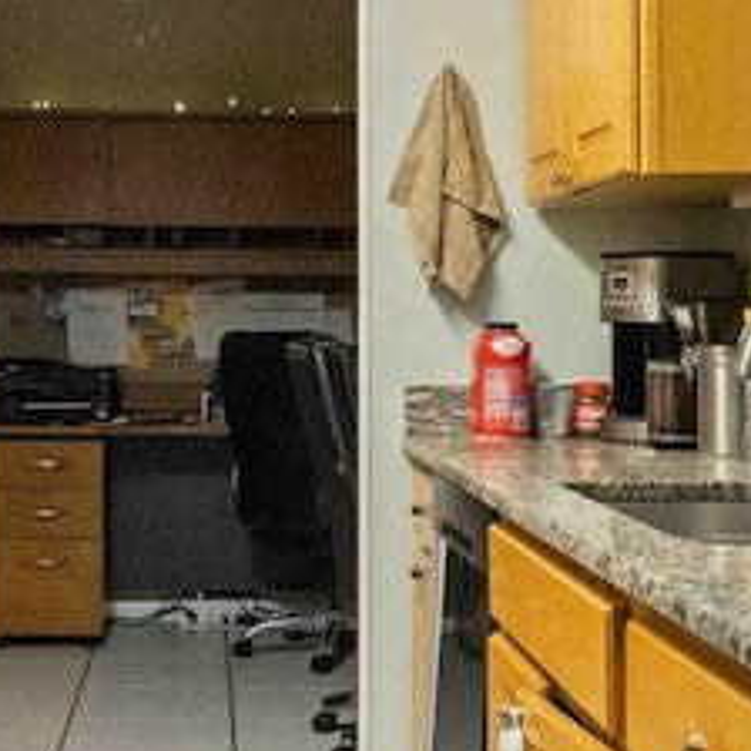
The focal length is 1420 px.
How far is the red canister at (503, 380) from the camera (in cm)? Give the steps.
Opposite edges: (502, 322), (502, 439)
Physical size ≈ 24.1 cm
Apparent size = 439 − 322 = 117 px
Depth = focal length × physical size / apparent size = 1420 × 24.1 / 117 = 292.5 cm
